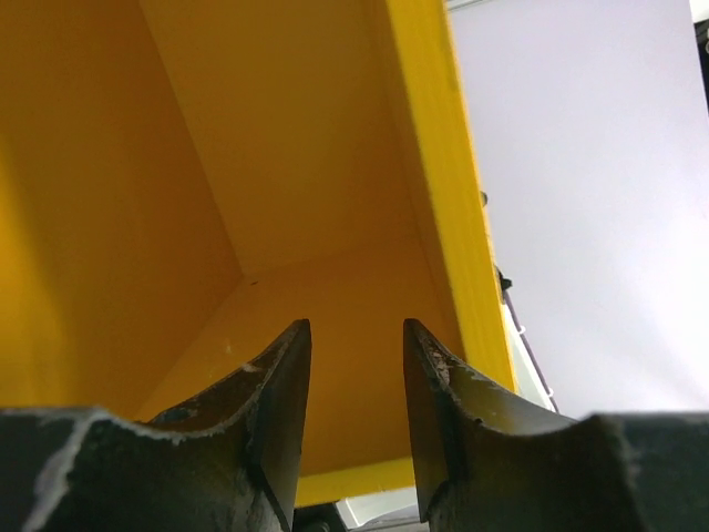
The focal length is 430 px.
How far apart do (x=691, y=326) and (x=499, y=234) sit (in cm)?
41.1

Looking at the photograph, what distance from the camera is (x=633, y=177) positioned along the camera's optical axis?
78.7 cm

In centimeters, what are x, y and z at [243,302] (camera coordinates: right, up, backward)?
(-8.3, -2.6, -30.4)

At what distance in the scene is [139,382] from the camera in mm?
203

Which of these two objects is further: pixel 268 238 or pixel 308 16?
pixel 268 238

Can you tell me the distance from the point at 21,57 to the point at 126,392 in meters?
0.15

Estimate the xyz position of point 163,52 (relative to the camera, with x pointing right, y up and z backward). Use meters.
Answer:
(-0.141, 0.151, -0.304)

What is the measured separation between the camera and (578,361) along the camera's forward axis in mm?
861

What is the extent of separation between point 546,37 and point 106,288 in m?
0.83

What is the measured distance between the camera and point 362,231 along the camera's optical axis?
1.131ft

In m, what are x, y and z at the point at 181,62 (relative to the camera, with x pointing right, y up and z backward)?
(-0.128, 0.145, -0.306)

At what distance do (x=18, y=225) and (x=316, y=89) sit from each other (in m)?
0.21

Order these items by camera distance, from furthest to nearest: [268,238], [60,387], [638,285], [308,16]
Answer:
[638,285] > [268,238] > [308,16] > [60,387]

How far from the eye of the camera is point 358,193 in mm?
336

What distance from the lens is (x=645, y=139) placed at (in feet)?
2.54

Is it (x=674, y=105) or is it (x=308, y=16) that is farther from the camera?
(x=674, y=105)

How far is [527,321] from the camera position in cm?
85.5

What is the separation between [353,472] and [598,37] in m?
0.88

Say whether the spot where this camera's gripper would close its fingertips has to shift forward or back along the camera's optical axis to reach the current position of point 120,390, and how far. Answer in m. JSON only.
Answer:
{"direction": "forward", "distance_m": 0.040}

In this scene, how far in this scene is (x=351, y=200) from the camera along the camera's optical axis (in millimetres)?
337

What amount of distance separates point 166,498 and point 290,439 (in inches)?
2.31

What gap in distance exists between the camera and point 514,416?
0.07 meters

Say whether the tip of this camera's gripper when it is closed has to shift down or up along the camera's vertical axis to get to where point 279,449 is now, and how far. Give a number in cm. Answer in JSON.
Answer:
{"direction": "down", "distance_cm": 1.8}

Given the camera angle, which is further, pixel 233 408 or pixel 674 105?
pixel 674 105

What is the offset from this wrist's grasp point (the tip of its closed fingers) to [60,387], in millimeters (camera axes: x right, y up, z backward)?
(-109, -26, -10)

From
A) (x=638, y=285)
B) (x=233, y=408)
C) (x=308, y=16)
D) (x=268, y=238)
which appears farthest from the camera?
(x=638, y=285)

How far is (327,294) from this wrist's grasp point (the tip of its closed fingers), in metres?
0.13
